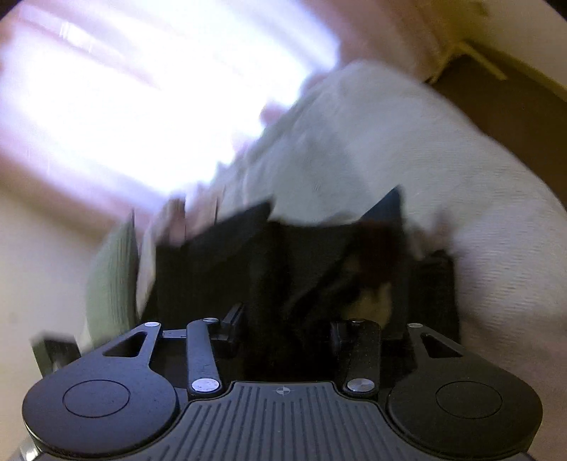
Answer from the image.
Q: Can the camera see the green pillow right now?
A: yes
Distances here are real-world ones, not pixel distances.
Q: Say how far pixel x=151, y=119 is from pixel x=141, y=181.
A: Estimated: 44.0 centimeters.
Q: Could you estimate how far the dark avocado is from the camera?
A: I can't answer that: there isn't a dark avocado in the photo.
